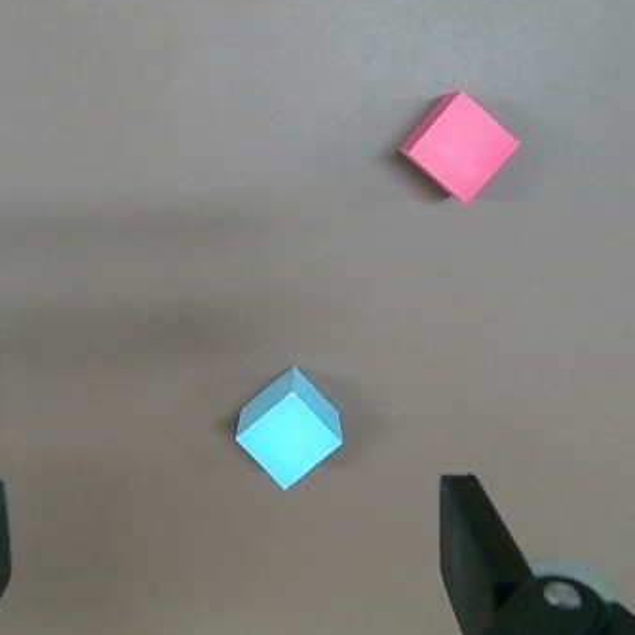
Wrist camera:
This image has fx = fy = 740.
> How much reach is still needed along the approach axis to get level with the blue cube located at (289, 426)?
15.5 in
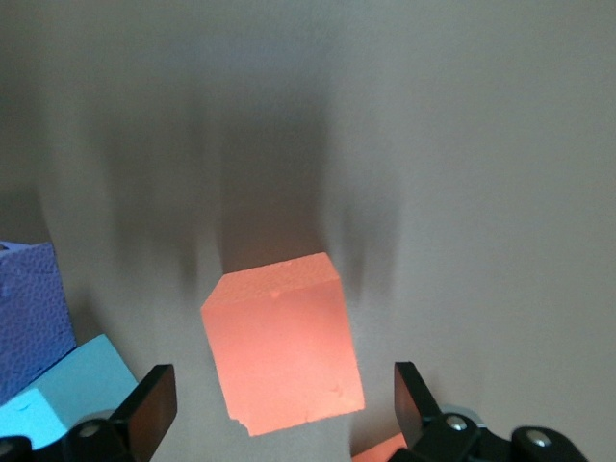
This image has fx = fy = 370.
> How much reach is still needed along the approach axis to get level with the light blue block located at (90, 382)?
0.7 in
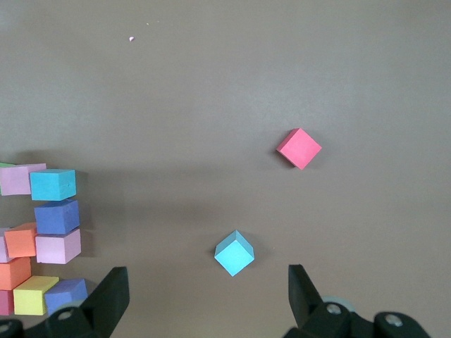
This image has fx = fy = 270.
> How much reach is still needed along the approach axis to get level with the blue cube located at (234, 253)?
15.2 in
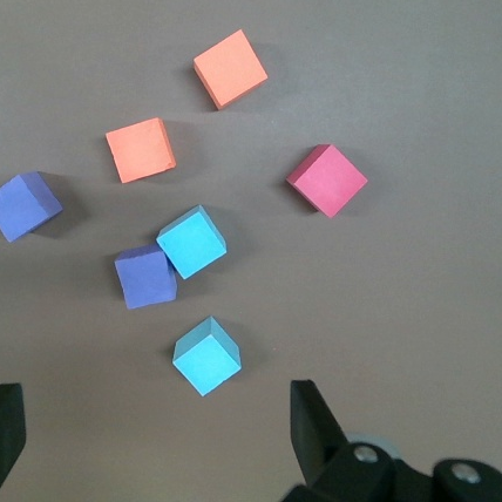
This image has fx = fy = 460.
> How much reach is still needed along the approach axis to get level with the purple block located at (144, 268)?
14.5 in
